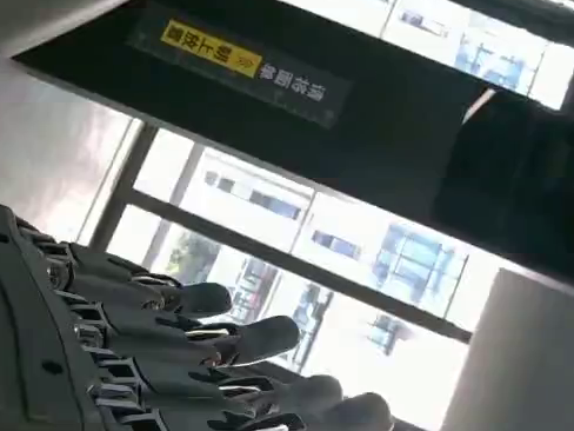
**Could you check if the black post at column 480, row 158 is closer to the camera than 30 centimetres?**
No.

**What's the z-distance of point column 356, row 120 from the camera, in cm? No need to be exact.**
45 centimetres.

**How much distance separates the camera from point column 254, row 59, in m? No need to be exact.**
0.45 metres.

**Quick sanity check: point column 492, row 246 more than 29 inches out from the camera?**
No.

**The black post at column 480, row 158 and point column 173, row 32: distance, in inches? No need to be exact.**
12 inches.

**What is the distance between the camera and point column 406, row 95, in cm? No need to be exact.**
45 centimetres.

